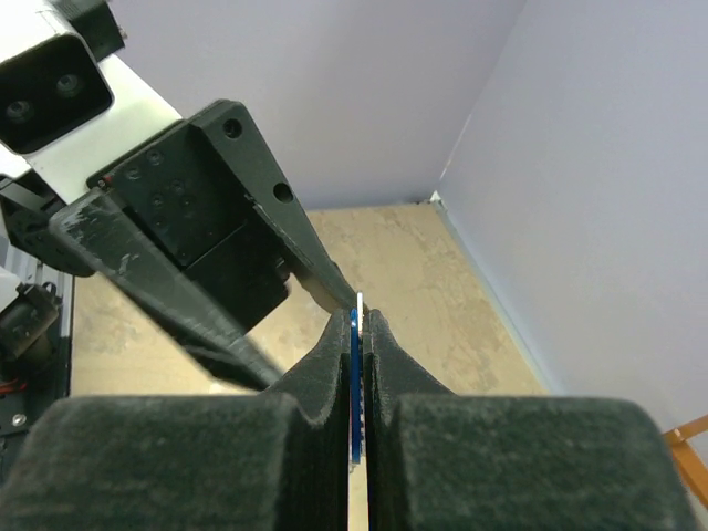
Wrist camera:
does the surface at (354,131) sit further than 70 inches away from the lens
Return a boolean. false
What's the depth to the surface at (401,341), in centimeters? about 74.2 centimeters
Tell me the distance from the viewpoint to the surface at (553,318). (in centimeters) about 75.4 centimeters
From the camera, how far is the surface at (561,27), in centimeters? about 67.1 centimeters
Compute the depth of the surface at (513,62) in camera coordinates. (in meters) about 0.769 meters
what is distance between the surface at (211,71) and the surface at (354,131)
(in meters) about 0.277 meters
